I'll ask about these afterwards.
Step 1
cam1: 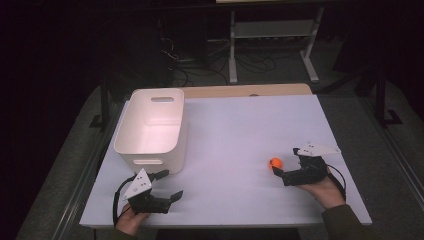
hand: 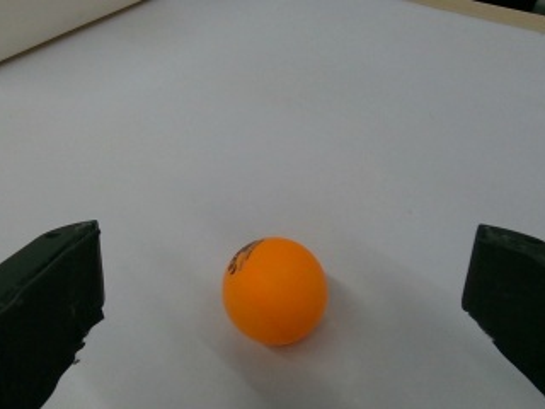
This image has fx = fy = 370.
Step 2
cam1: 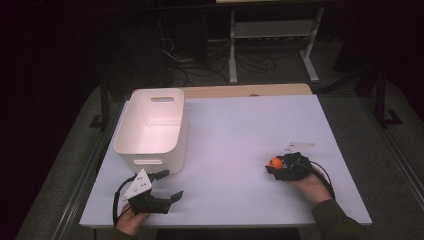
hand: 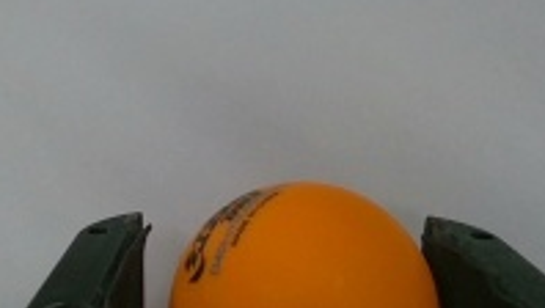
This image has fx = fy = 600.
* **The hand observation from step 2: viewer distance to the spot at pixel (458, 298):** 3.1 inches
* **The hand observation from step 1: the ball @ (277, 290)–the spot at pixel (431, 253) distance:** 3.4 inches
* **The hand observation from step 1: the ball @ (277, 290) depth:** 5.0 inches
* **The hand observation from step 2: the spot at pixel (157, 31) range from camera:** 5.9 inches
